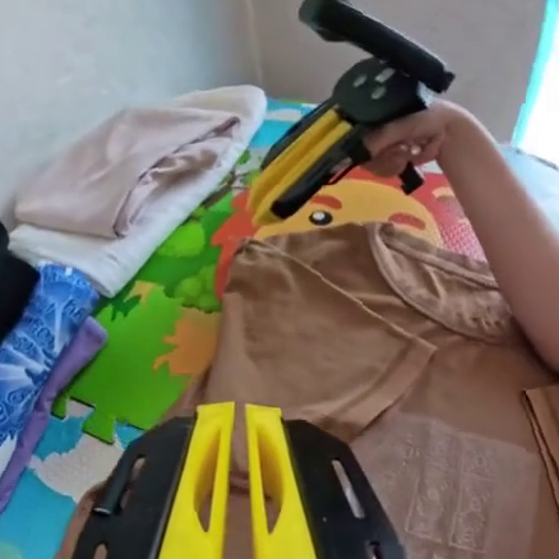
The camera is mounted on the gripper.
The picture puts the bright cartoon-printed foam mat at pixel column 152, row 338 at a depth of 0.413 m.
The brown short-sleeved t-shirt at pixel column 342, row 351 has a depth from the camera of 0.369 m.
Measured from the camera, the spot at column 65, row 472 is 0.304 m away.
